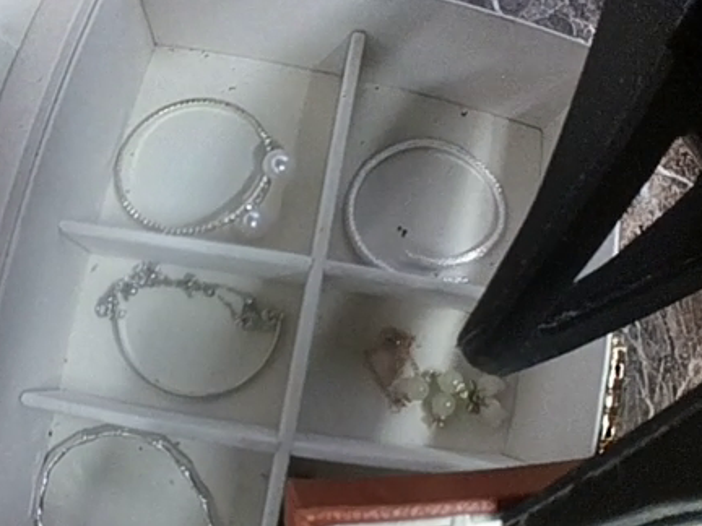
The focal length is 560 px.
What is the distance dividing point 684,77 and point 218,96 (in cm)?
17.1

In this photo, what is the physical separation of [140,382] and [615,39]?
6.67 inches

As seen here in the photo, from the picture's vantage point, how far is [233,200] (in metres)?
0.195

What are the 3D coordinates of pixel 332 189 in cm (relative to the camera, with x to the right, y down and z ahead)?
(-0.5, -2.2, 16.7)

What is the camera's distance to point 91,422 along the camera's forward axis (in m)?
0.171

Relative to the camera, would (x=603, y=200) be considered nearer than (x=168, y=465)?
Yes

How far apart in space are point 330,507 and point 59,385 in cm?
13.3

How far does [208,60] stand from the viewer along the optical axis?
0.676ft

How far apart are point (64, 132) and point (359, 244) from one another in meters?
0.105

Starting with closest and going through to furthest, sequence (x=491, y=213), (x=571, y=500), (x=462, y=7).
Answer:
(x=571, y=500)
(x=462, y=7)
(x=491, y=213)

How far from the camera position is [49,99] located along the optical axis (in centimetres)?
13.8

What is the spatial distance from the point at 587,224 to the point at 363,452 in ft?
0.330

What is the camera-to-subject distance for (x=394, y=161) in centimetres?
20.7

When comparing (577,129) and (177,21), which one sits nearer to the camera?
(577,129)

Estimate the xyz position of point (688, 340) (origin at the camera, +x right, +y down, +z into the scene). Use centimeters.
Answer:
(15.0, 3.1, 21.5)

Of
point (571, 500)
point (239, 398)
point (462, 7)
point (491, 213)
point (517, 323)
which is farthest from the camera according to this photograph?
point (491, 213)

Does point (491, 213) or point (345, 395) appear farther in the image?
point (491, 213)

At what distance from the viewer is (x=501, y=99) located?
20.6 cm

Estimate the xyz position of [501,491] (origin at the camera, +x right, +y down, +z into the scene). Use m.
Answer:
(0.026, 0.038, 0.087)

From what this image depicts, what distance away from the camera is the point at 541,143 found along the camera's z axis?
0.219 metres

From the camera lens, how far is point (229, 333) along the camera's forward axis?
0.607 feet

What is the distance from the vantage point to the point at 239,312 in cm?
18.7

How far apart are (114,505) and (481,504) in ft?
0.451
